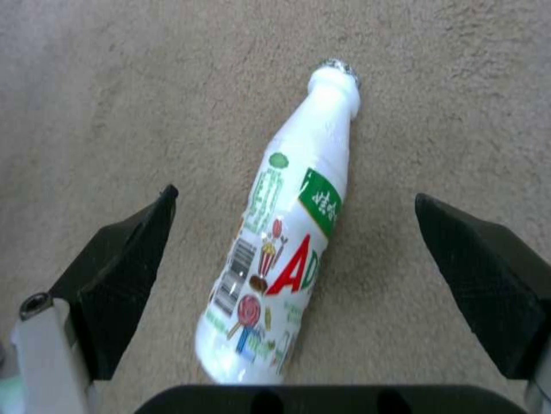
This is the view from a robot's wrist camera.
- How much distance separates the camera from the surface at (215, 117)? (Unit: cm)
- roughly 19.5 cm
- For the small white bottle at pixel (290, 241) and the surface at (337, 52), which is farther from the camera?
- the surface at (337, 52)
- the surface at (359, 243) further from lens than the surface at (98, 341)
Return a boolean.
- true
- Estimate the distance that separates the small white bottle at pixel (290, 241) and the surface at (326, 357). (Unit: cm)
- roughly 4.8 cm
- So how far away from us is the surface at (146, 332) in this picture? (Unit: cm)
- roughly 17.1 cm
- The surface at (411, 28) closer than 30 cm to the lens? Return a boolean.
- true
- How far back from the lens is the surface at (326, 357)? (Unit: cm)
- roughly 14.5 cm
